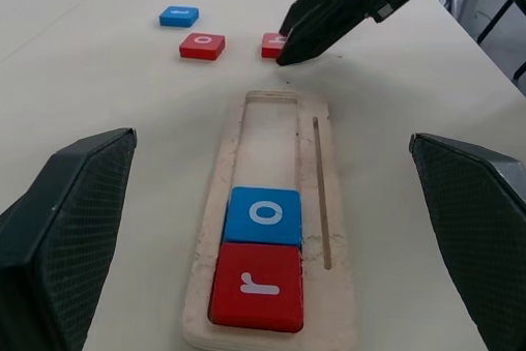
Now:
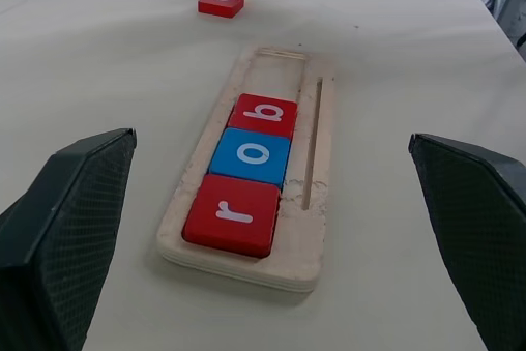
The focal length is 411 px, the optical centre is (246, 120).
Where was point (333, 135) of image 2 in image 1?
[339, 178]
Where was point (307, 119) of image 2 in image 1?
[310, 165]
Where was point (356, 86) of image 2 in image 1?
[351, 121]
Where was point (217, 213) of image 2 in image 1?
[242, 288]
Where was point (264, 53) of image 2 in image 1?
[254, 96]
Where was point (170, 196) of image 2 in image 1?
[186, 270]
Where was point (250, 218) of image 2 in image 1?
[276, 289]
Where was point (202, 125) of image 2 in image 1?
[206, 185]
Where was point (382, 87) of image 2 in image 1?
[377, 120]
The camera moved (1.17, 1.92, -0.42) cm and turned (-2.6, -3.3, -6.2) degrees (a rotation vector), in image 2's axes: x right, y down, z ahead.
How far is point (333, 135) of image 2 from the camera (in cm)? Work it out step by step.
In image 1: (339, 178)
Lens distortion: small
Corrected for the turn = (339, 178) rotated by (2.6, 3.3, 6.2) degrees = (358, 171)
Disparity in y = 171 - 135 = 36 px
Pixels from centre = 171 - 120 = 51 px
Depth = (focal length × move down - pixels from centre × move ahead) / disparity = (411 × 1.92 - 51 × (-0.42)) / 36 = (789.12 - (-21.42)) / 36 = 810.54 / 36 = 22.5 cm
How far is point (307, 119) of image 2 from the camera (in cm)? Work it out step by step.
In image 1: (310, 165)
Lens distortion: small
Corrected for the turn = (310, 165) rotated by (2.6, 3.3, 6.2) degrees = (330, 155)
Disparity in y = 155 - 119 = 36 px
Pixels from centre = 155 - 120 = 35 px
Depth = (focal length × move down - pixels from centre × move ahead) / disparity = (411 × 1.92 - 35 × (-0.42)) / 36 = (789.12 - (-14.7)) / 36 = 803.82 / 36 = 22.3 cm
